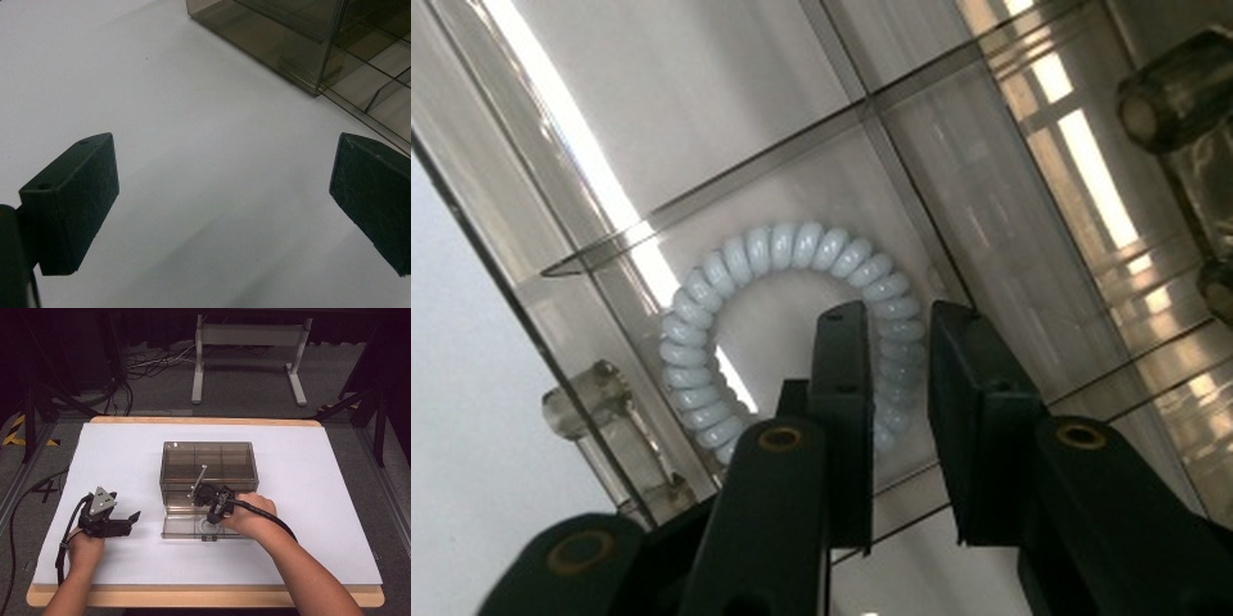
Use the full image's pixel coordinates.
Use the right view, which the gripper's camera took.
The range from the camera to the spot at pixel <779, 124> is 0.11 m.
The distance from the camera to the spot at pixel <776, 155> is 0.12 m.
The spot at pixel <862, 136> sits 0.12 m from the camera.
The estimated depth of the spot at pixel <602, 484> from the camera is 0.12 m.
The spot at pixel <628, 373> sits 0.12 m from the camera.
The spot at pixel <940, 158> is at a depth of 0.12 m.
